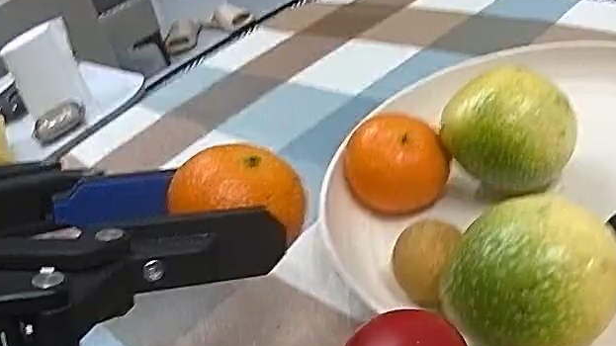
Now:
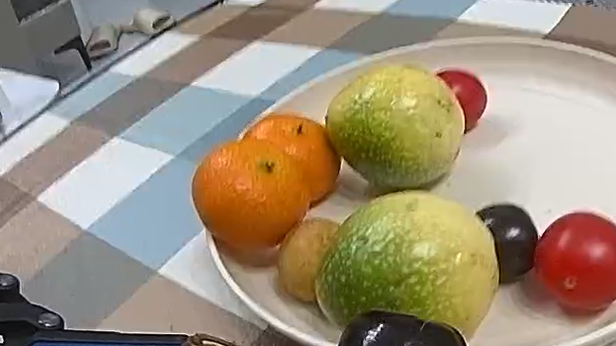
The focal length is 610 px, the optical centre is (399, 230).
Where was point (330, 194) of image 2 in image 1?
[441, 197]
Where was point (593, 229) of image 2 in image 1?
out of view
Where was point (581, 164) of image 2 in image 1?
out of view
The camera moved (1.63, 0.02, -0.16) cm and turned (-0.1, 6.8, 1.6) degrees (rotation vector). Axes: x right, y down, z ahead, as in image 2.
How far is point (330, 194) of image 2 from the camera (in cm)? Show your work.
Match in image 1: (441, 197)
Lens distortion: small
Without the rotation = (441, 197) rotated by (0.1, -6.8, -1.6) degrees = (368, 196)
Parallax in x = 368 - 330 = 38 px
Pixels from centre = 368 - 399 = -31 px
Depth = (focal length * move right - pixels from centre * move ahead) / parallax = (610 * 1.63 - (-31) * (-0.16)) / 38 = (994.3 - 4.96) / 38 = 989.34 / 38 = 26.0 cm
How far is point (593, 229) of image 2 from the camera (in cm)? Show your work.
Match in image 1: out of view, so can't triangulate
Depth by eye ≈ 17.5 cm
